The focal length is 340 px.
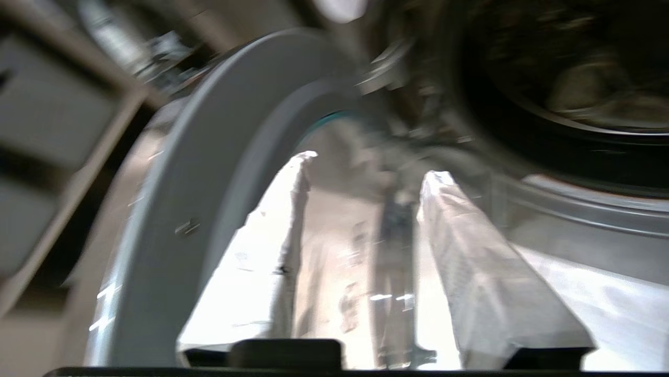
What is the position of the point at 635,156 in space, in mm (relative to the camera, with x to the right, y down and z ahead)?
(419, -51, 469)

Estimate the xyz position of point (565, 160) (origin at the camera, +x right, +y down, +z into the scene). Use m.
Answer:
(0.349, -0.049, 0.511)

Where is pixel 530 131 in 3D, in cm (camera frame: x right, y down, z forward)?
(31.2, -9.9, 53.8)

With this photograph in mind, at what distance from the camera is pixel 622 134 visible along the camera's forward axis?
485 mm

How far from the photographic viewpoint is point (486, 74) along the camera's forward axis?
53.2 cm

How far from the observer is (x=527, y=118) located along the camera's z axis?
547mm

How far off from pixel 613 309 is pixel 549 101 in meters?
0.484

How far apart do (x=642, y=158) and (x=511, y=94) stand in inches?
7.71

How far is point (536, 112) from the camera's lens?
549mm

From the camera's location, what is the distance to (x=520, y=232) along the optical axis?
762mm

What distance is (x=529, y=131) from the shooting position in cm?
53.8

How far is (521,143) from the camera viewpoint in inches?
20.99

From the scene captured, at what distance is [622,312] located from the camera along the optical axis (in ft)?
2.266

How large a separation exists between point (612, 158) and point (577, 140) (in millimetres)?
51

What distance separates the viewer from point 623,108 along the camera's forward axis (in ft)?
1.614
